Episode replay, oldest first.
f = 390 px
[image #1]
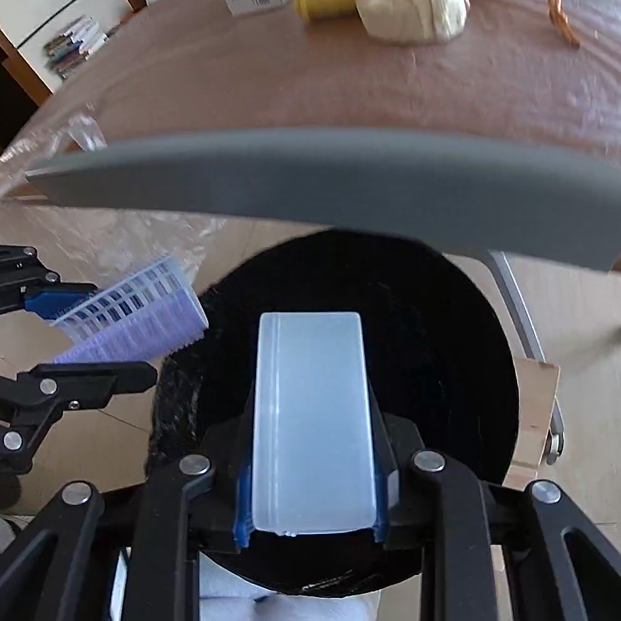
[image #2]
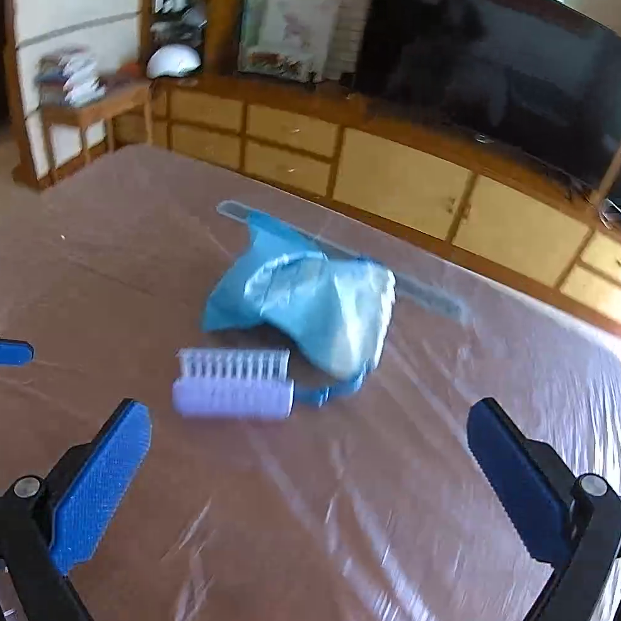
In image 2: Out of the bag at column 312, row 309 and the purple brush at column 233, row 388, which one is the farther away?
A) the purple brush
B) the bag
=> B)
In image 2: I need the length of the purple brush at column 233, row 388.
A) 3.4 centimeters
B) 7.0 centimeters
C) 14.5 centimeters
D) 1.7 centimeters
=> B)
